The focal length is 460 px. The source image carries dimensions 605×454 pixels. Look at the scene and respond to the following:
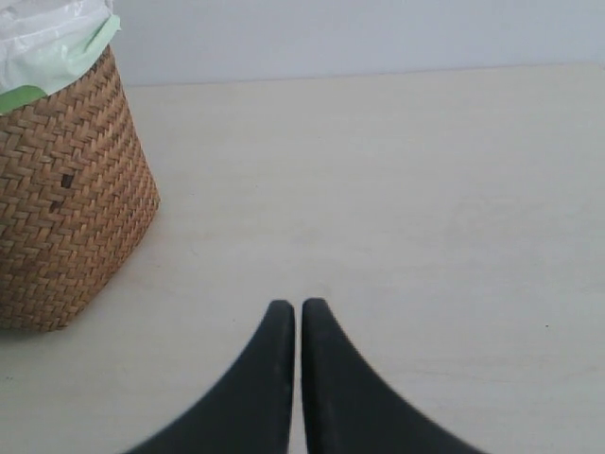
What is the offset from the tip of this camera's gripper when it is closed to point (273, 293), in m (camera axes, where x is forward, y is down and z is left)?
(0.229, 0.033, 0.020)

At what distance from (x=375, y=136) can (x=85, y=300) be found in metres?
0.34

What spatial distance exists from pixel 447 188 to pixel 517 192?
60 millimetres

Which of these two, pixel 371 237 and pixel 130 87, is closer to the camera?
pixel 371 237

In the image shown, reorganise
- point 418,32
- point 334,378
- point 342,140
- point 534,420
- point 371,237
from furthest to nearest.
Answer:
1. point 418,32
2. point 342,140
3. point 371,237
4. point 534,420
5. point 334,378

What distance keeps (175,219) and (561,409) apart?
0.33 m

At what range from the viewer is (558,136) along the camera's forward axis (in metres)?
0.50

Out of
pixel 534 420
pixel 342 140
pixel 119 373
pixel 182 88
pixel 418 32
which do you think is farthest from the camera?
pixel 182 88

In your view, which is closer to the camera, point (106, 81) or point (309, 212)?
point (106, 81)

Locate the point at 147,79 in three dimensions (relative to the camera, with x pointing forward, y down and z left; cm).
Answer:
(66.9, -18.2, 21.9)

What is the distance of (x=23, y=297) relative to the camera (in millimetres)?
300

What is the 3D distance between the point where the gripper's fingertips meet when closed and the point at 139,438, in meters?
0.20

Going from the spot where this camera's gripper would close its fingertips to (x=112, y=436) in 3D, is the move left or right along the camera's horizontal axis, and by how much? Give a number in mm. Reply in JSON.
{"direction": "left", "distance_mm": 109}

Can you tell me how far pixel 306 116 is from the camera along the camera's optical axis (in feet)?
1.87

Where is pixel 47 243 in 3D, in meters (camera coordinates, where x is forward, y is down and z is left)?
(0.292, 0.022, 0.157)

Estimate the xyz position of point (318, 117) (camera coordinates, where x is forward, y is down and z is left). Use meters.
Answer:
(0.565, -0.109, -0.021)

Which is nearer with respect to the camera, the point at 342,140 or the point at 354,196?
the point at 354,196

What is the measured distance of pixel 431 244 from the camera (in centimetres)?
38.0

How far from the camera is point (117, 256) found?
359 mm

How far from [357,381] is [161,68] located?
654 millimetres

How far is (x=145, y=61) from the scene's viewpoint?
0.65 metres

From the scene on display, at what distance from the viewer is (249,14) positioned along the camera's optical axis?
0.60 meters

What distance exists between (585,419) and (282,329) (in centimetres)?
25.0

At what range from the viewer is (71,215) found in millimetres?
299

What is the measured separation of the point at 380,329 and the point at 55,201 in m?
0.22

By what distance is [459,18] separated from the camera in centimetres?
59.9

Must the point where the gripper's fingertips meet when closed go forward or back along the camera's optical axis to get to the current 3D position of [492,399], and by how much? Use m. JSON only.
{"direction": "forward", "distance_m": 0.155}
